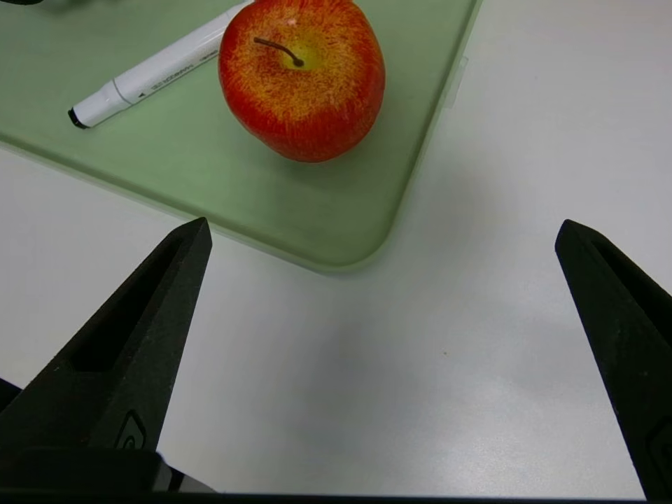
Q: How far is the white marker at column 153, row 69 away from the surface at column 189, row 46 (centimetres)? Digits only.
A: 2.6
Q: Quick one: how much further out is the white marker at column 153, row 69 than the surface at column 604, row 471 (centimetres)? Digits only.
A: 4.6
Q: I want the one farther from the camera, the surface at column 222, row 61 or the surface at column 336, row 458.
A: surface at column 336, row 458
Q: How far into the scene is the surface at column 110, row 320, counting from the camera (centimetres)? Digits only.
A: 8.5
